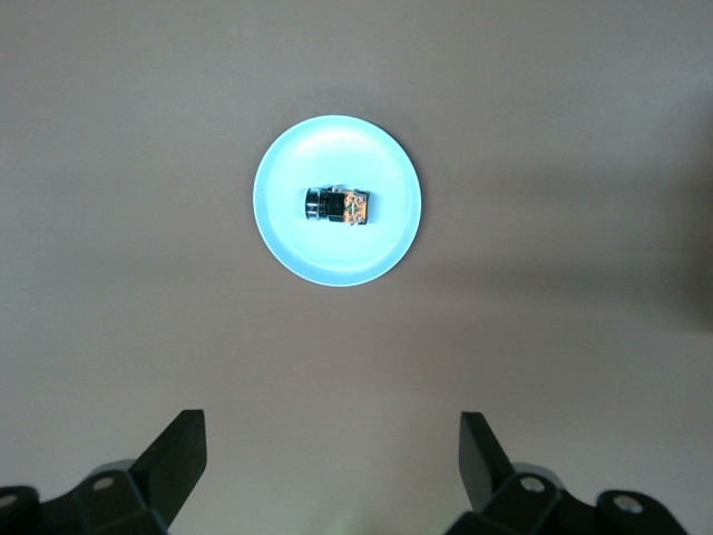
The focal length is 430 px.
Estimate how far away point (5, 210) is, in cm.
55.4
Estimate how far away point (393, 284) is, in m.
0.508
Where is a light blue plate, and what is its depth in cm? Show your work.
Pixel: (330, 149)
Edge pixels: (337, 116), (337, 285)
Apparent size = 285 - 116 = 169 px
Real size ≈ 18.6 cm
Distance = focal length × real size / apparent size = 430 × 18.6 / 169 = 47.3 cm
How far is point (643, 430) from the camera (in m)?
0.516
